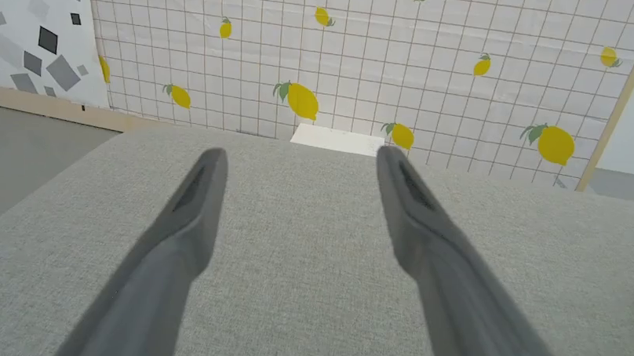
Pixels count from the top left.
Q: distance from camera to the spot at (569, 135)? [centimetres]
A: 90.2 centimetres.
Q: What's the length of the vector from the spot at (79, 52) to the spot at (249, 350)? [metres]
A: 1.100 metres.
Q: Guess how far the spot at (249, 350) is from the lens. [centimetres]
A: 23.2 centimetres.
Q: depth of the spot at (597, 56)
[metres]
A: 0.802 metres.
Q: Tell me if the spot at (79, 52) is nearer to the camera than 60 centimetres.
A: No.
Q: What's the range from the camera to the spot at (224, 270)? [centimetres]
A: 28.0 centimetres.
